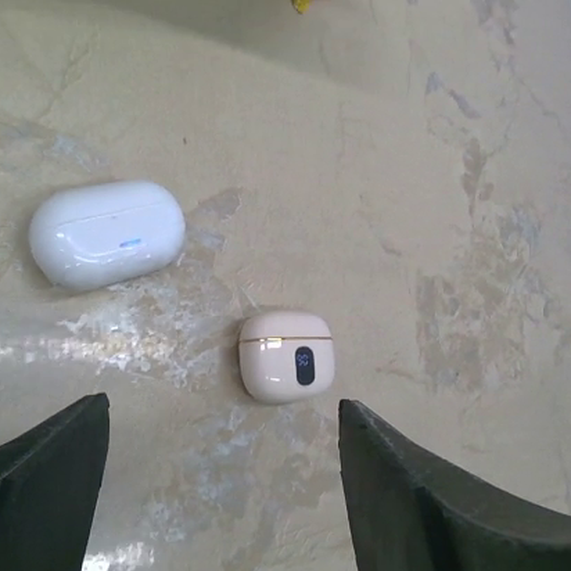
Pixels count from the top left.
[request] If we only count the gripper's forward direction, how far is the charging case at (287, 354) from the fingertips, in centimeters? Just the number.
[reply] 7.9
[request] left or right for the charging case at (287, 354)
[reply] right
